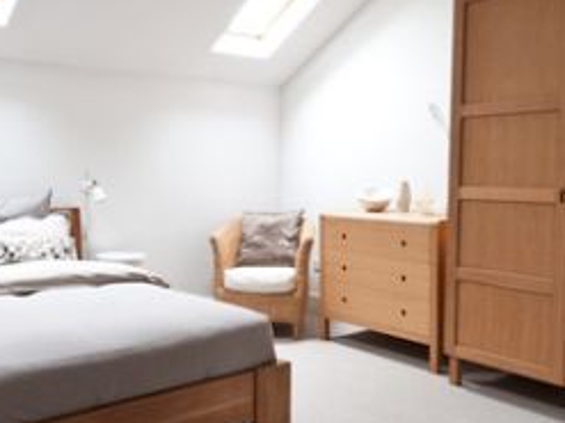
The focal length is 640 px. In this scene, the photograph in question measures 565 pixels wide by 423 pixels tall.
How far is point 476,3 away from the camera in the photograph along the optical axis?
325cm

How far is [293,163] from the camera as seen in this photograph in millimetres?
5184

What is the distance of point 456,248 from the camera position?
3342 millimetres

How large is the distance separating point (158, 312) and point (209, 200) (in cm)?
255

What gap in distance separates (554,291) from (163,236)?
2.70 meters

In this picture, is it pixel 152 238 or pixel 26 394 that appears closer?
pixel 26 394

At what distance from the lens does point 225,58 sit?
15.3 ft

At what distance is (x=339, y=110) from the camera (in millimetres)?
4773

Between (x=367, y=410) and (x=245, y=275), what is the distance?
59.0 inches

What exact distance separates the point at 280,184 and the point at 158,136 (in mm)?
1159

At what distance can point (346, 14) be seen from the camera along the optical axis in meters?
4.66

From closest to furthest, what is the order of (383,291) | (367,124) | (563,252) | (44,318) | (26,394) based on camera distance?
(26,394) < (44,318) < (563,252) < (383,291) < (367,124)

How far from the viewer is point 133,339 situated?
6.91 ft

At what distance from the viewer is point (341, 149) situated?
15.6ft

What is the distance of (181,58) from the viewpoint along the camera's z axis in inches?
178

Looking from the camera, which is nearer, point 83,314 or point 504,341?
point 83,314

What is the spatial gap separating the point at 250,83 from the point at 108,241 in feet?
5.62

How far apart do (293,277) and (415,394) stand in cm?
128

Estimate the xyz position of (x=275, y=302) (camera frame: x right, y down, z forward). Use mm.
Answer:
(-56, 613, 4278)

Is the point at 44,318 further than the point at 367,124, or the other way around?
the point at 367,124

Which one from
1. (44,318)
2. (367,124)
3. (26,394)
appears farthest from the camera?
(367,124)

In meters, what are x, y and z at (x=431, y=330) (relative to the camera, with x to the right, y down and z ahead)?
(0.80, 0.65, 3.56)

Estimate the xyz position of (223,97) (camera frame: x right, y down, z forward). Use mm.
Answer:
(-471, -878, 4975)
